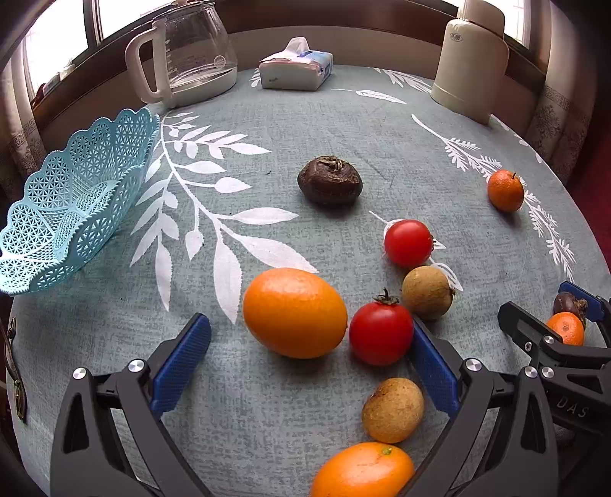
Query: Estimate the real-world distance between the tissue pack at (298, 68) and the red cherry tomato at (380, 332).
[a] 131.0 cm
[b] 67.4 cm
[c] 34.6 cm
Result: c
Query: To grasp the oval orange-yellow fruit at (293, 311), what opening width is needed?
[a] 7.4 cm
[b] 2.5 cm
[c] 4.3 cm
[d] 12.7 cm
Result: c
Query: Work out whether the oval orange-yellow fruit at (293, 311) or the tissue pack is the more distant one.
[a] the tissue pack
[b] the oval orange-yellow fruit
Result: a
